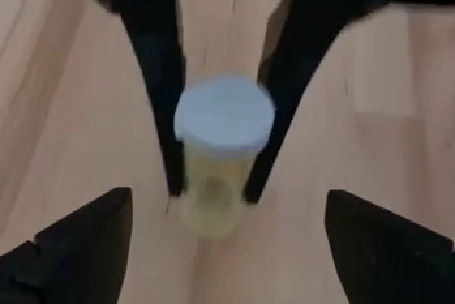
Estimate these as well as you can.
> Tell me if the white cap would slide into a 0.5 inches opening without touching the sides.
no
